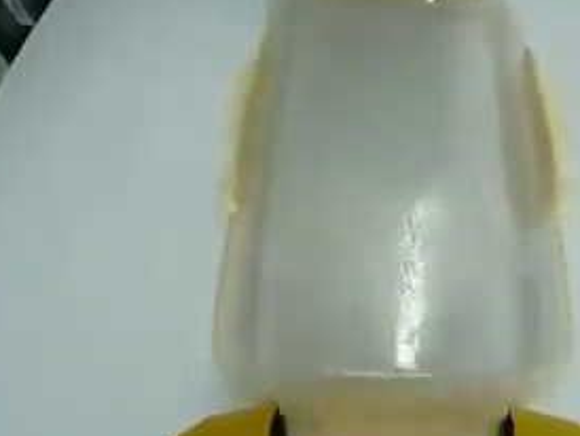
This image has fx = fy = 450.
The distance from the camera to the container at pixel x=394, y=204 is 0.139 m.
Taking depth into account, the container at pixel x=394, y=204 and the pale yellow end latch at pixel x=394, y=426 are 0.069 m apart.
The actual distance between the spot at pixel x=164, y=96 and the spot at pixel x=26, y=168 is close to 0.080 m.
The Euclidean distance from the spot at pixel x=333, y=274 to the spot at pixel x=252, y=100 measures 0.075 m.
